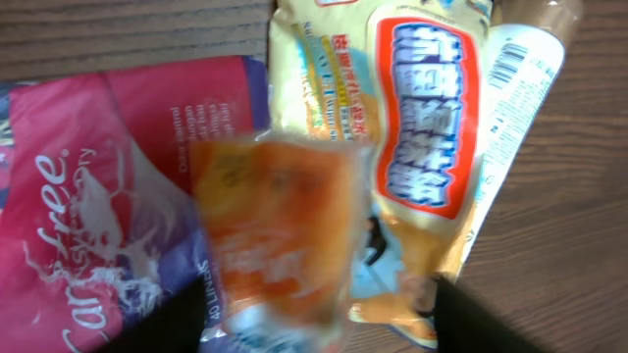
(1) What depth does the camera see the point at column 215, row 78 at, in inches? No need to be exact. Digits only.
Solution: 5
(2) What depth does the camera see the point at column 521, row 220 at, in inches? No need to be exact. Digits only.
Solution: 10
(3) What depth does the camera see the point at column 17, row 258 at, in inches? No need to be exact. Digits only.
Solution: 4
